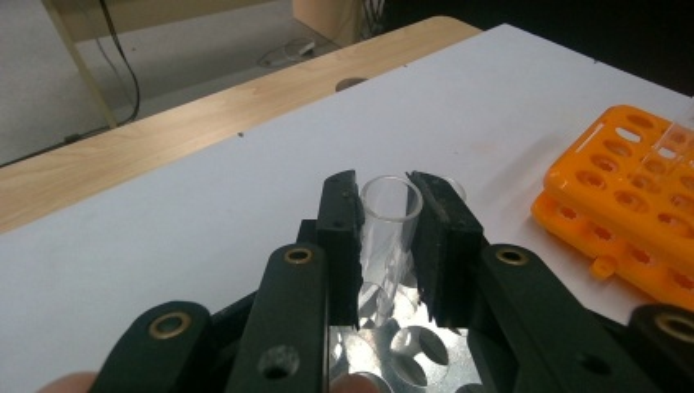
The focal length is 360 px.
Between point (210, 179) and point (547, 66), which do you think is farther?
point (547, 66)

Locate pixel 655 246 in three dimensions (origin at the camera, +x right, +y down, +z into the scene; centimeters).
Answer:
(16.0, 2.6, 18.2)

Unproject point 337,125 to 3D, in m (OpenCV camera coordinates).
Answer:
(-0.007, -0.063, 0.313)

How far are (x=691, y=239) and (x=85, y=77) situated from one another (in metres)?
1.599

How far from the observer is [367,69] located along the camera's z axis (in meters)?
0.422

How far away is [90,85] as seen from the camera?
1277mm

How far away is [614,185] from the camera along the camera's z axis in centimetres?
20.5

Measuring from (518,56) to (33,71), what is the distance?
2.118 metres

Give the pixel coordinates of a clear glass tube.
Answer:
(392, 215)

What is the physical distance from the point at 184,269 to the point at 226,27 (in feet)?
6.984

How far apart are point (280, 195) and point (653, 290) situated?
23.1 cm

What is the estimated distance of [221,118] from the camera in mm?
346

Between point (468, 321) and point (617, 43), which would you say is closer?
point (468, 321)

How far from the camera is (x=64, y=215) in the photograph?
23.5cm

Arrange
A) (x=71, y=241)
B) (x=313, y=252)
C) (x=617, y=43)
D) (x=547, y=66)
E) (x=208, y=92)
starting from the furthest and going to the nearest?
(x=208, y=92) > (x=617, y=43) > (x=547, y=66) > (x=71, y=241) > (x=313, y=252)

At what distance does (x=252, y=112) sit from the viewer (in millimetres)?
355

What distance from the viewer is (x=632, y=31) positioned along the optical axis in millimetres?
857

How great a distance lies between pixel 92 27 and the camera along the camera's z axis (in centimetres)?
113.3
